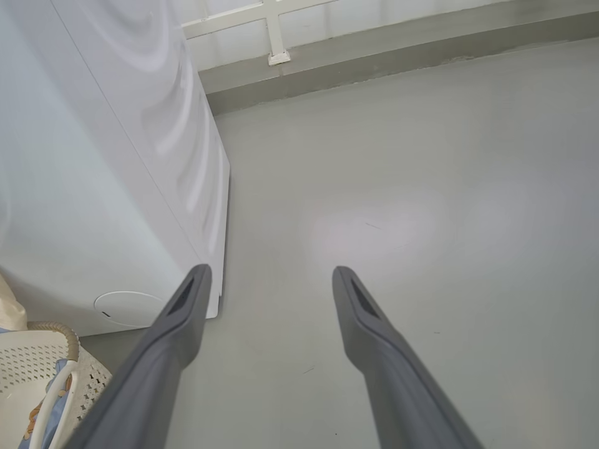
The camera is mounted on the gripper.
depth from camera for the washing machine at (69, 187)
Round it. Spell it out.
twenty-six centimetres
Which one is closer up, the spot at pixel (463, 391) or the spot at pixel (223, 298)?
the spot at pixel (463, 391)
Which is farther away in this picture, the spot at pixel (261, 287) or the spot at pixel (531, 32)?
the spot at pixel (531, 32)
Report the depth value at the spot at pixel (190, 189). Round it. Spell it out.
forty-three centimetres
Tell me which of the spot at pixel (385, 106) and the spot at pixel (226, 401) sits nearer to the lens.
the spot at pixel (226, 401)
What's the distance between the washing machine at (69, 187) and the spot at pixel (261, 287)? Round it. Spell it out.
thirty-two centimetres
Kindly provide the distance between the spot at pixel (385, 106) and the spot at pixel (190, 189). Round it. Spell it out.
sixty-one centimetres
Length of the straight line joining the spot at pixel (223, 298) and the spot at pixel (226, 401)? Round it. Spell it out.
sixteen centimetres
